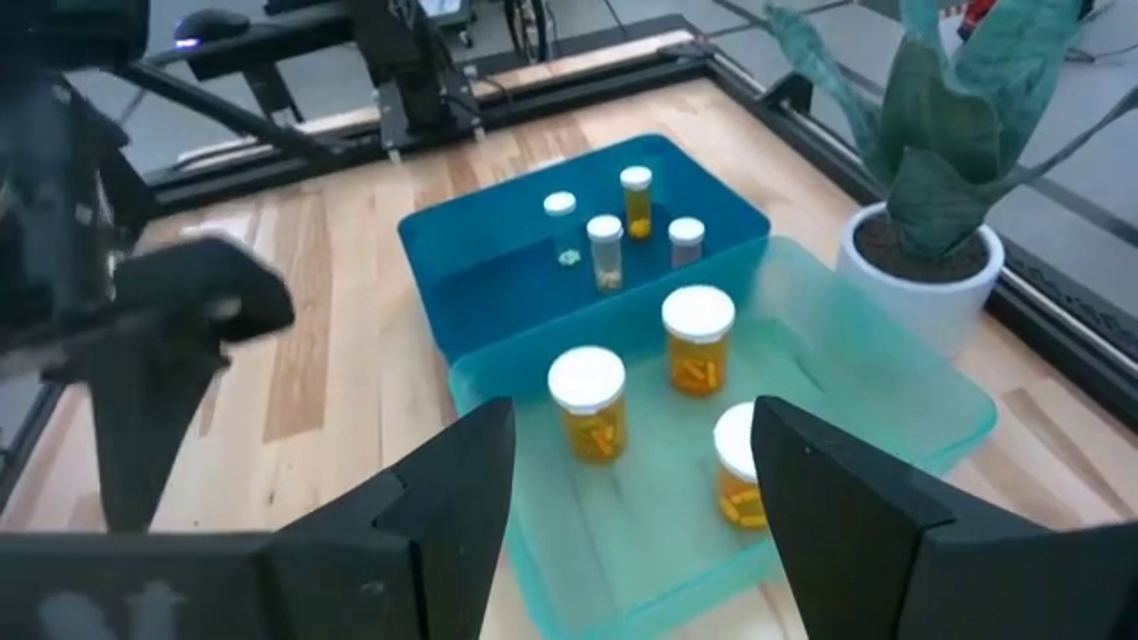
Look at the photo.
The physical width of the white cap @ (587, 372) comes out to 45 millimeters.
